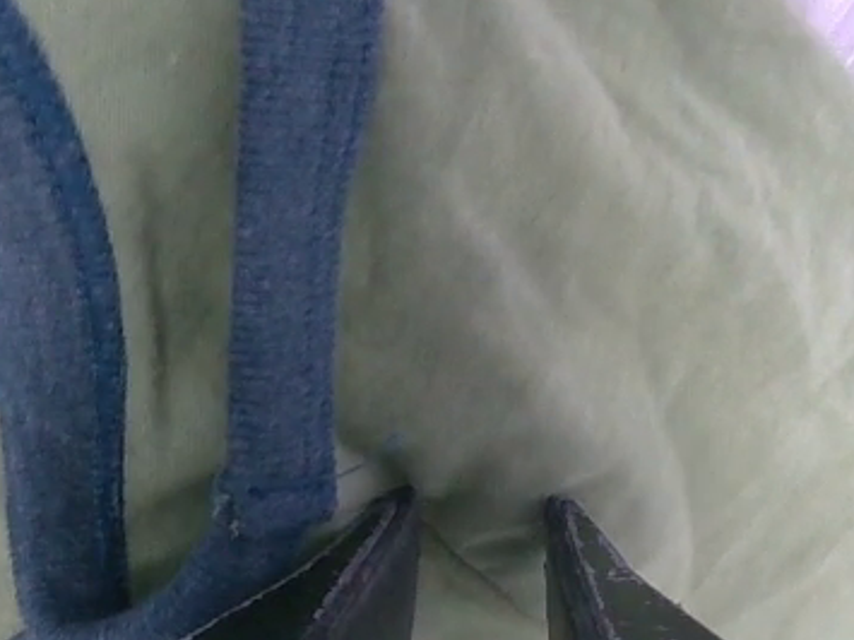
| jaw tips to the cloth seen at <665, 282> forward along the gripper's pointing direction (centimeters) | 3.6 |
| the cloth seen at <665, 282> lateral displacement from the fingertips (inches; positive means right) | 1.2 |
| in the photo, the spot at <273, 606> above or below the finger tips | below |
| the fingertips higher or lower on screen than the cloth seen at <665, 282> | lower |
